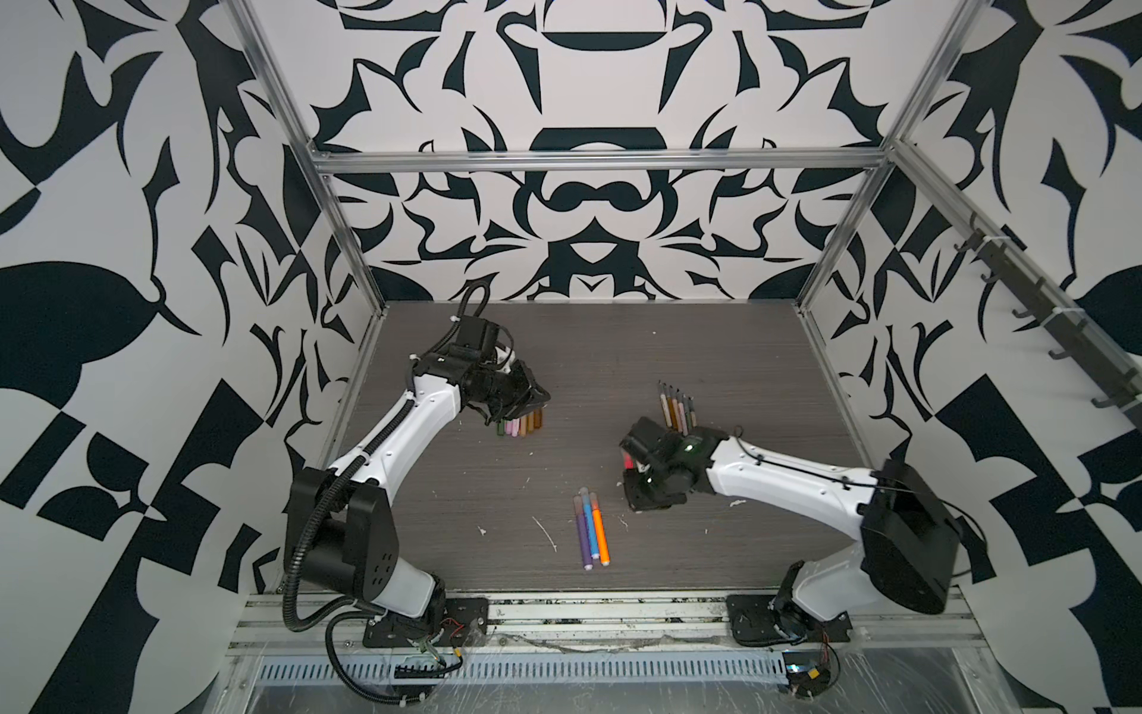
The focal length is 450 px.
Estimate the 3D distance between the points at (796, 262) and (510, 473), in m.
0.898
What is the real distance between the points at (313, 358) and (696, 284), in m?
0.962
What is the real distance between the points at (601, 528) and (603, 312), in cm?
59.4
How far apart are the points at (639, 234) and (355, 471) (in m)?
0.872
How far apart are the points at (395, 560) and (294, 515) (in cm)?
11.7
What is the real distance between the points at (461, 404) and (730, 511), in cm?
58.1
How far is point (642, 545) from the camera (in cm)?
83.3
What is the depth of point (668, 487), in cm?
67.9
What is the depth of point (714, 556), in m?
0.824
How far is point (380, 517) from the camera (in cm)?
44.6
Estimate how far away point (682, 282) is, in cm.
122.7
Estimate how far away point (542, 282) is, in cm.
123.2
